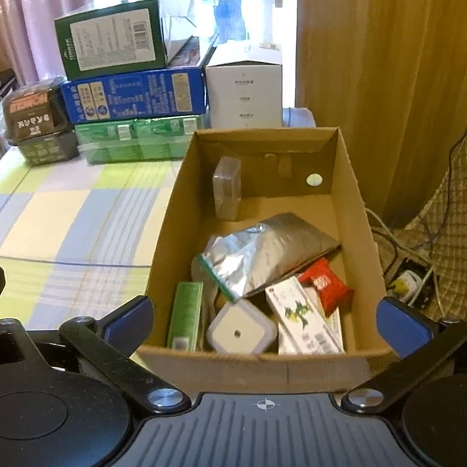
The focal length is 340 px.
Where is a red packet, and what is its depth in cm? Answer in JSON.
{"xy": [326, 284], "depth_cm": 37.1}
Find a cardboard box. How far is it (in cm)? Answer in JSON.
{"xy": [164, 230], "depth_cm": 33.7}
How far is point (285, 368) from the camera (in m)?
0.247
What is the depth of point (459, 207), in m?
0.748
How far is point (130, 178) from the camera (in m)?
0.595
